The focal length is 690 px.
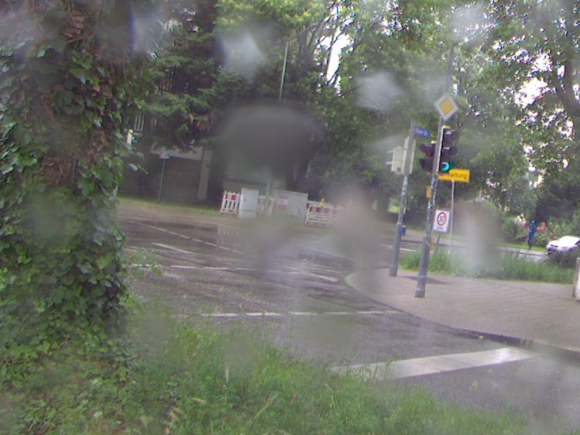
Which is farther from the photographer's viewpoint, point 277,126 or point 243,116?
point 243,116

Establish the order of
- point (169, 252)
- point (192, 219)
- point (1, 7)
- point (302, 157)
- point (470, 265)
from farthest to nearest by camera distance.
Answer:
1. point (302, 157)
2. point (1, 7)
3. point (192, 219)
4. point (470, 265)
5. point (169, 252)

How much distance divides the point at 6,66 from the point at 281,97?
40.0 ft

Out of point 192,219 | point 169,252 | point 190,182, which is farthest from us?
point 190,182

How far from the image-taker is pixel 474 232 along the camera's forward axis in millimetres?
42866

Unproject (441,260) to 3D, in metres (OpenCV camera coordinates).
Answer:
(4.05, 1.11, 18.09)

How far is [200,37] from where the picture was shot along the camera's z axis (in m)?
37.1

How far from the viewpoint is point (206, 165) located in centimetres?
4898

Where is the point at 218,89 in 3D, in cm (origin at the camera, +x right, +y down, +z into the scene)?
(-312, -566, 3280)

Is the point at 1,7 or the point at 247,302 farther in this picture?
the point at 1,7

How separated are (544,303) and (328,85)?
26274 millimetres

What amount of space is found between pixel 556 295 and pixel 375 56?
879 inches

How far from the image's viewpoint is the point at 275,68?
3390 centimetres

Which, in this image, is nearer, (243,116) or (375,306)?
(375,306)

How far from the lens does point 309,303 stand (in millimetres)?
10704

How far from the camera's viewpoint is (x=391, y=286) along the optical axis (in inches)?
567

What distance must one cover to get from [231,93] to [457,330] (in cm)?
2458

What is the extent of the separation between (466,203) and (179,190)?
21.5 metres

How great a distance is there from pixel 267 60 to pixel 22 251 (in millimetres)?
30226

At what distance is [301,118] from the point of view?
35.1 metres

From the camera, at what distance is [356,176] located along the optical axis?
41.5 m

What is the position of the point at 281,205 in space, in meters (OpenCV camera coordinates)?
(-0.28, -0.54, 33.63)

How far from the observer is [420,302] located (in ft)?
40.0
